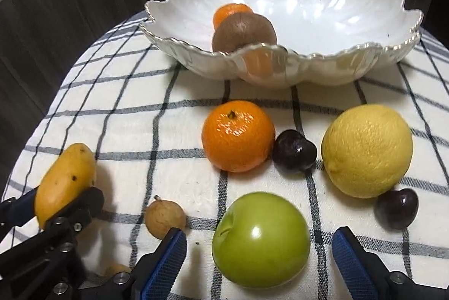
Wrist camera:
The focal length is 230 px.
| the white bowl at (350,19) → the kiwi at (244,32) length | 17 cm |
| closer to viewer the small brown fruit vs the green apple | the green apple |
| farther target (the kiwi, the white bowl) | the white bowl |
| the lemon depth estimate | 11 cm |
